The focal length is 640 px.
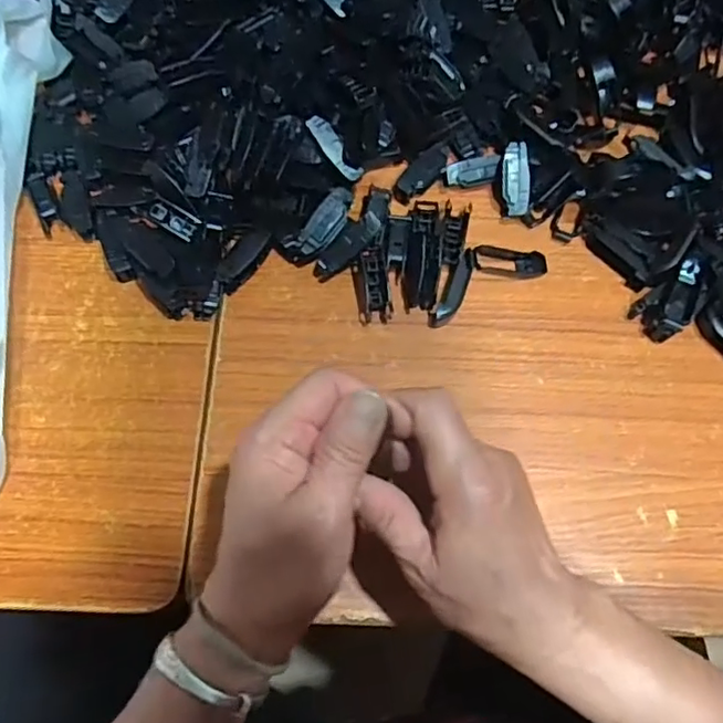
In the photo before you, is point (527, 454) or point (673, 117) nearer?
point (527, 454)

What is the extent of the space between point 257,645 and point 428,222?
0.928ft

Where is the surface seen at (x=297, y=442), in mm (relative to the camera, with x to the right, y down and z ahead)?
(-27, 35, 271)

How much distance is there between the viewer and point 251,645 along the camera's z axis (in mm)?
252

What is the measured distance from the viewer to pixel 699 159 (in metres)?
0.435

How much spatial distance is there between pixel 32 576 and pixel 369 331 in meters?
0.242

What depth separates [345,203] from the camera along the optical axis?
0.409 meters

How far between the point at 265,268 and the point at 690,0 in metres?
0.369

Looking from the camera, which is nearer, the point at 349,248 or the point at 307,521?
the point at 307,521

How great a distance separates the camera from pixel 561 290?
42.7 cm

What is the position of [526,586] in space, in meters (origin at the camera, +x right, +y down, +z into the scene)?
(0.071, 0.096, 0.272)

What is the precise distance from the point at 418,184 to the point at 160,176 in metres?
0.172

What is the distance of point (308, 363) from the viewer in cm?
40.4

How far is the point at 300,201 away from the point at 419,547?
234 mm

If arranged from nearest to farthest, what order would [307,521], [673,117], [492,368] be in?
[307,521] < [492,368] < [673,117]

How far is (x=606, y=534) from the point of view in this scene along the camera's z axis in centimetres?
36.7

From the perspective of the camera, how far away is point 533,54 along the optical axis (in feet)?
1.498

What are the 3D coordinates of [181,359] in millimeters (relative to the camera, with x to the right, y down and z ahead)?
(-113, -1, 402)

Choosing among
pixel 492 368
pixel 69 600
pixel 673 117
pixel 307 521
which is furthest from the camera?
pixel 673 117

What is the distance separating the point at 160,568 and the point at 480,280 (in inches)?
10.40

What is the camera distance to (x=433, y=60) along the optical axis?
43.7 centimetres

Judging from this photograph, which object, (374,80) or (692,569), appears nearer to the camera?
(692,569)

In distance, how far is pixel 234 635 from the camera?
252mm
